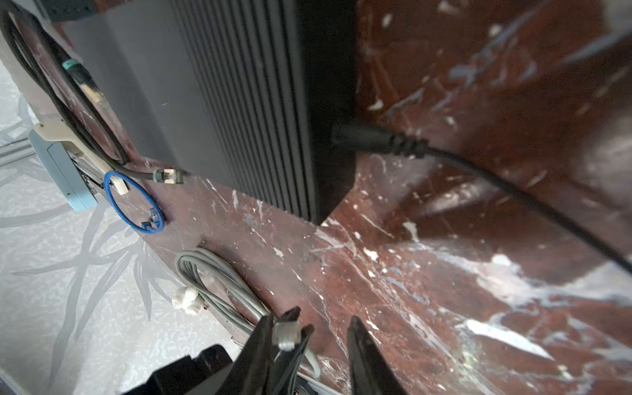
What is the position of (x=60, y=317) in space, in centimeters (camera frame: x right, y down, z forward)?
(-59.5, 26.4, 53.1)

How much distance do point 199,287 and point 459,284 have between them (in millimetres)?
386

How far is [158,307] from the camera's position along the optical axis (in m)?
0.635

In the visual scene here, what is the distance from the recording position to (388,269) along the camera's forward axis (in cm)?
11.3

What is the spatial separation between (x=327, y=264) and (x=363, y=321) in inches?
2.02

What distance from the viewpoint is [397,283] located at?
0.115 metres

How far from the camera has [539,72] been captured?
49 mm

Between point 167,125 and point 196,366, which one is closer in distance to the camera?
point 167,125

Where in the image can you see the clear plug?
[286, 333]

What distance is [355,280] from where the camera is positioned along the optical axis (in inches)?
5.33

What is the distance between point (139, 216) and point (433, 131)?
52.7 cm

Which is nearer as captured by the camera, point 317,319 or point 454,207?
point 454,207

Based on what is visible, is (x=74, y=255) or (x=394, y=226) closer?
(x=394, y=226)

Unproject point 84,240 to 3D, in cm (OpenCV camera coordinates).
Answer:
(-59.6, 10.3, 59.2)

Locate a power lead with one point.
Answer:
(376, 138)

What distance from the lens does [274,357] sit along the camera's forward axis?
110mm

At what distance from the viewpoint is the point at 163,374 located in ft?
0.443

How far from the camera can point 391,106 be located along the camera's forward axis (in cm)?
7.0

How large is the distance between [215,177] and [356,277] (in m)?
0.094
